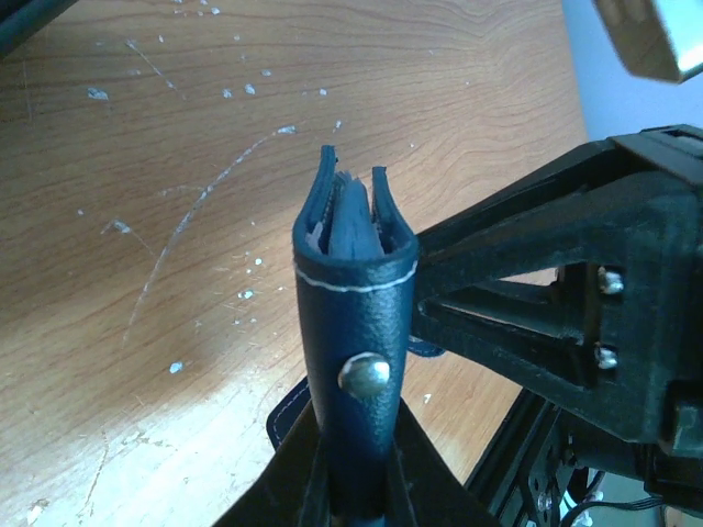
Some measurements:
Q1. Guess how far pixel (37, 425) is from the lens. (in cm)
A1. 13.2 centimeters

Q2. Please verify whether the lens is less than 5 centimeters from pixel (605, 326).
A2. No

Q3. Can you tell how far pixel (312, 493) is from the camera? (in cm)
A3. 6.3 centimeters

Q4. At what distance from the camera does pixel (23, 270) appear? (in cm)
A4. 13.1 centimeters

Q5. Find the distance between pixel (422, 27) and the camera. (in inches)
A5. 11.4 inches

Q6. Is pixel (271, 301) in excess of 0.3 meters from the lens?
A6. No

